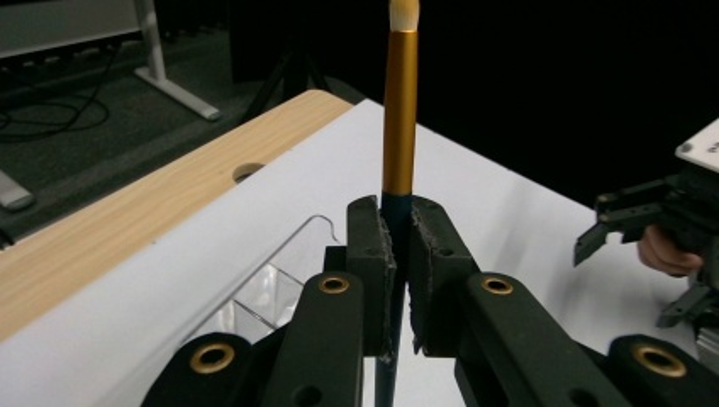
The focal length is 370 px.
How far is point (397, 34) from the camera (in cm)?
8.5
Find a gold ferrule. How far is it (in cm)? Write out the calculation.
Location: (401, 87)
Opposite edges: (396, 194), (403, 33)
Span in the image = sqrt((403 - 396)**2 + (194 - 33)**2) = 161 px
Real span ~ 3.8 cm
Depth = focal length * real span / span in the image = 370 * 3.8 / 161 = 8.7 cm
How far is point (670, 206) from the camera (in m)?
0.31
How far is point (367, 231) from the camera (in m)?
0.09
